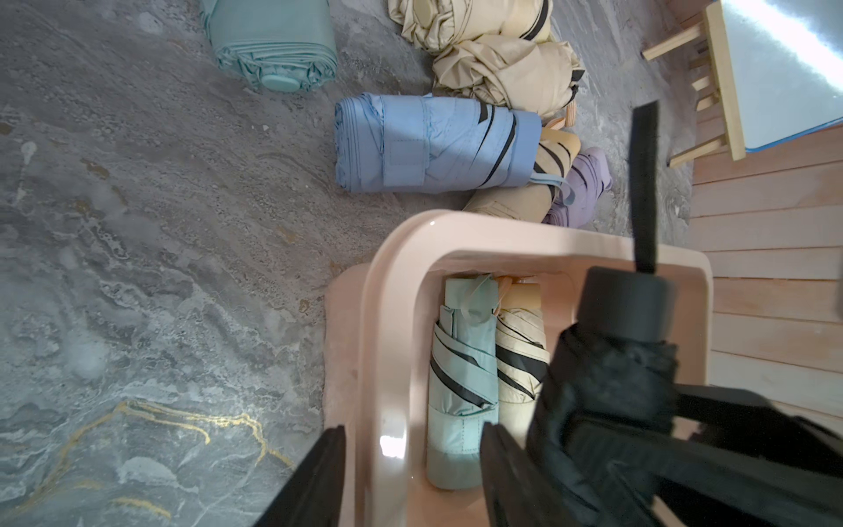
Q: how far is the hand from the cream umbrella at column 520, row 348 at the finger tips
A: 14.3 cm.
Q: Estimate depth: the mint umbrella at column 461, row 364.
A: 20.1 cm.
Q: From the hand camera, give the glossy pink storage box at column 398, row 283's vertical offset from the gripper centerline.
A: 4.4 cm up.
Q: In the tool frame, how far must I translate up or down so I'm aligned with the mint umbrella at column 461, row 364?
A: 5.7 cm down.
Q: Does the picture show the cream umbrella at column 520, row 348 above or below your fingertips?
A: Above.
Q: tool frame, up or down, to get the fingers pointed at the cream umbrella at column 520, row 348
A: Down.
